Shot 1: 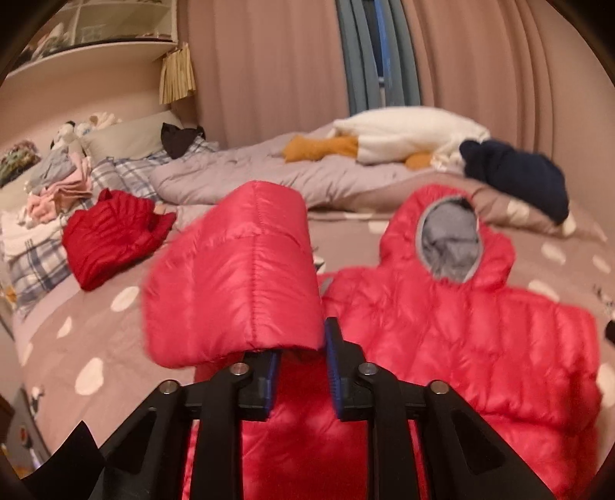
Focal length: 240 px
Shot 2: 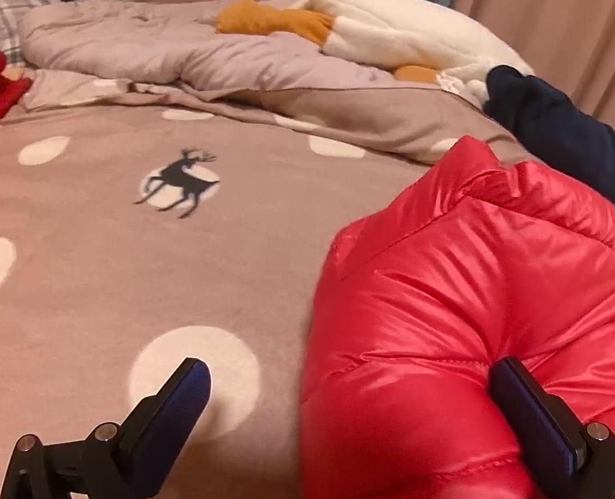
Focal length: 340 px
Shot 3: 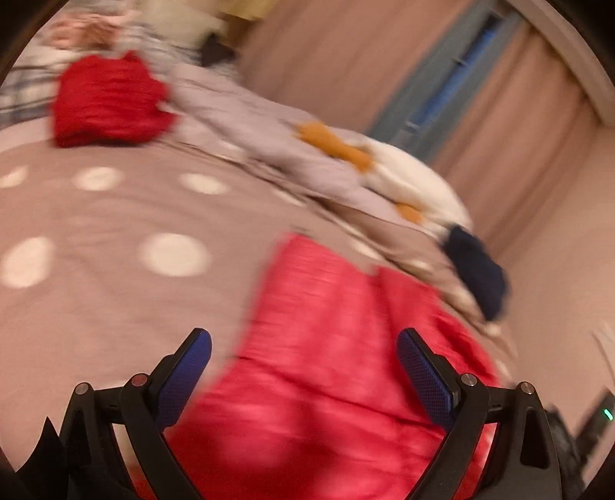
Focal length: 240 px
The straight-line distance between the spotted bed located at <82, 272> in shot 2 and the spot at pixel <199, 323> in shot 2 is 8 cm.
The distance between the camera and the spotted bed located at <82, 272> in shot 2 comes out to 16 cm.
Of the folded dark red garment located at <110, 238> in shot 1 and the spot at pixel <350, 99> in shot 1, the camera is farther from the spot at pixel <350, 99> in shot 1.
